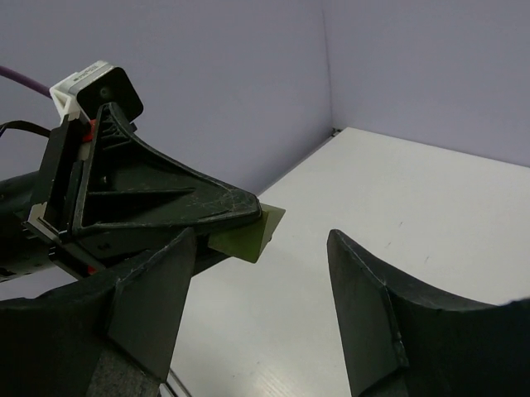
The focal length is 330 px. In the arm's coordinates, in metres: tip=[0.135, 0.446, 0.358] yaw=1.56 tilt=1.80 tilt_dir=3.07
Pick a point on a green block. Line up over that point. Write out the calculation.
Green block: pixel (243, 243)
Spot straight below the gripper: below the picture
Gap right in the picture ≈ -0.011 m
Gap up in the picture ≈ 0.008 m
Picture right, in the arm's axes = (cos(yaw), sin(yaw)) = (cos(1.56), sin(1.56)) = (0.011, 1.000)
Picture up, in the arm's axes = (-sin(yaw), cos(yaw)) = (-1.000, 0.011)
Move = gap right * picture right + gap up * picture up = -0.011 * (0.011, 1.000) + 0.008 * (-1.000, 0.011) = (-0.008, -0.011) m
Goal = tip + move = (0.135, 0.446) + (-0.008, -0.011) = (0.127, 0.435) m
Distance to move = sqrt((-0.008)^2 + (-0.011)^2) = 0.014 m
Already lined up (within 0.02 m)? 0.014 < 0.02, so yes
